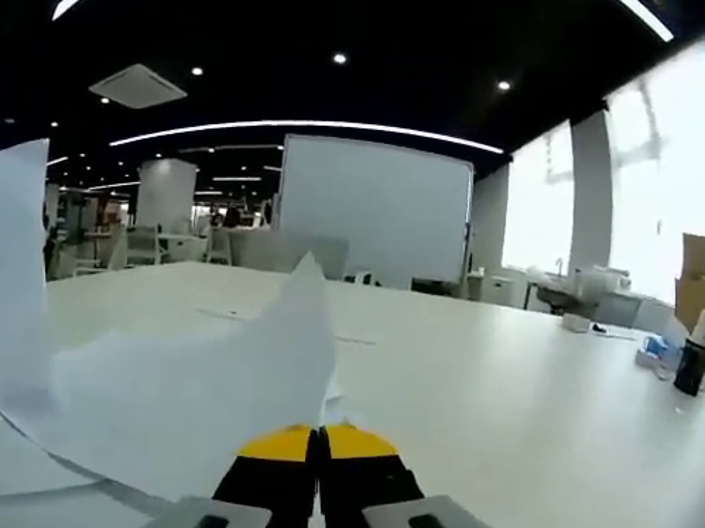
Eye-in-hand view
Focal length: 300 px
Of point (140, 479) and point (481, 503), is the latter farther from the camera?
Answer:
Yes
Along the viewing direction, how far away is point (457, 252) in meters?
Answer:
1.39 metres
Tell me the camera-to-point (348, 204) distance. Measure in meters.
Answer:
1.33 metres
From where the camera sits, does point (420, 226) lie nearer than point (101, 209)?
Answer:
Yes
